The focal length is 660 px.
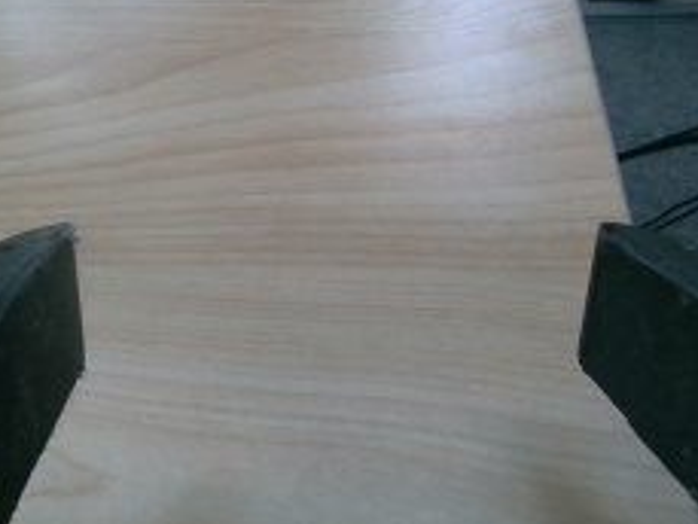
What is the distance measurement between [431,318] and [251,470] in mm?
47

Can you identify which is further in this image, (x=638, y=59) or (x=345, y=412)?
(x=638, y=59)

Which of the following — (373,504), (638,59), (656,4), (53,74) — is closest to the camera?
(373,504)

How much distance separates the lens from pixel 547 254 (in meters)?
0.15

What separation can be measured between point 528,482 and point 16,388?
8.6 centimetres

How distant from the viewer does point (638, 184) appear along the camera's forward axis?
39.60 inches

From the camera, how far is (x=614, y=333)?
95 mm

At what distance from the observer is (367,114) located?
17.6 cm

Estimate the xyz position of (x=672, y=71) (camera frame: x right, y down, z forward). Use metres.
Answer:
(0.526, -0.314, 1.127)

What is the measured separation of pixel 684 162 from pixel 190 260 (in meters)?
1.02

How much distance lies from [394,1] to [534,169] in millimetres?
80

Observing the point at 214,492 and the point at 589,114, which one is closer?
the point at 214,492

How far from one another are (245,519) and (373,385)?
3.4 centimetres

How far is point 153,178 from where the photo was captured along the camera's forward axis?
167 mm

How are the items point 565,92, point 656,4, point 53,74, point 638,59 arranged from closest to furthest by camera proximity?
point 565,92
point 53,74
point 638,59
point 656,4

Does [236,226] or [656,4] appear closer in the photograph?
[236,226]

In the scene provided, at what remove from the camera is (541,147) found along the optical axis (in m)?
0.17

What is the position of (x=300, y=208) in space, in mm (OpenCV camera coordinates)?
(-12, -13, 158)

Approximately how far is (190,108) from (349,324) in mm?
84

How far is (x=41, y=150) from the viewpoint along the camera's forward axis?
17.7 cm

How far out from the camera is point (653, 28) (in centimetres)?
119.7

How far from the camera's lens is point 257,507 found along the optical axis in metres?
0.12

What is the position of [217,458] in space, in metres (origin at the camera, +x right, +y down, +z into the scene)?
(-0.025, 0.037, 0.124)
